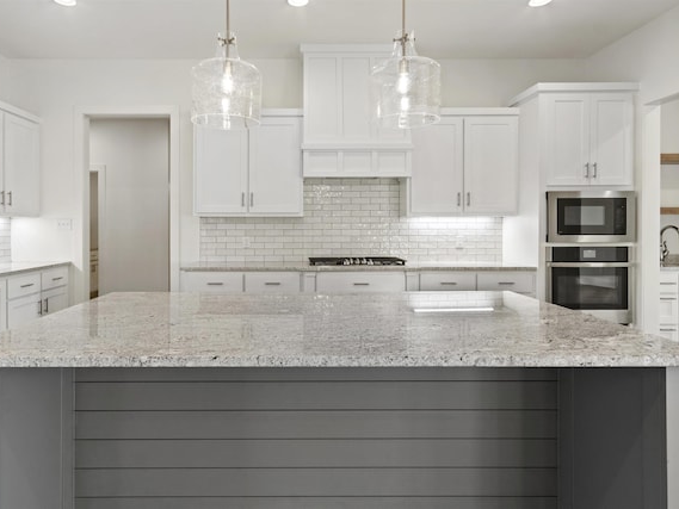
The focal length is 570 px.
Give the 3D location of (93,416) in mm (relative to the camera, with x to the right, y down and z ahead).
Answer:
(-839, 554, 1933)

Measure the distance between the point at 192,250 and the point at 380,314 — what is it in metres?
3.37

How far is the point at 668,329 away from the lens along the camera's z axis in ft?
14.9

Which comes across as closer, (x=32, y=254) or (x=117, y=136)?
(x=32, y=254)

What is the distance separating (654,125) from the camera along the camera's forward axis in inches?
174

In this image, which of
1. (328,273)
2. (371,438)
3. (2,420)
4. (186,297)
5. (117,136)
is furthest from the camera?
(117,136)

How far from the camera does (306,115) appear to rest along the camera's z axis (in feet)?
15.4

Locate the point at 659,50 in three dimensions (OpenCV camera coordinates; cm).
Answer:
(230, -147, 417)

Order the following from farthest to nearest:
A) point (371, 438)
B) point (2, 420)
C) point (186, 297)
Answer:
point (186, 297) → point (371, 438) → point (2, 420)

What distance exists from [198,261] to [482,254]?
8.43ft

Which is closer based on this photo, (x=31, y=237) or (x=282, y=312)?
(x=282, y=312)

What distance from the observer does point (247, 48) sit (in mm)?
4787

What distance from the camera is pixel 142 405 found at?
1.94 m

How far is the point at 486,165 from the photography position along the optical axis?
4.83m

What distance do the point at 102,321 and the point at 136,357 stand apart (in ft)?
1.96

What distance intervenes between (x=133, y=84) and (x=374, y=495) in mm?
4359

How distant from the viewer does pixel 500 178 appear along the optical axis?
483cm

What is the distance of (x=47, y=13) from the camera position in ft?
13.0

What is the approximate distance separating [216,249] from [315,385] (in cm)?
338

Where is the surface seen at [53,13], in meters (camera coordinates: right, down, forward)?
(-2.01, -1.69, 3.98)

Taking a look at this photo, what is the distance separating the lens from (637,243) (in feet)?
14.6

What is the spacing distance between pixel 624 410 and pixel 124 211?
21.1ft
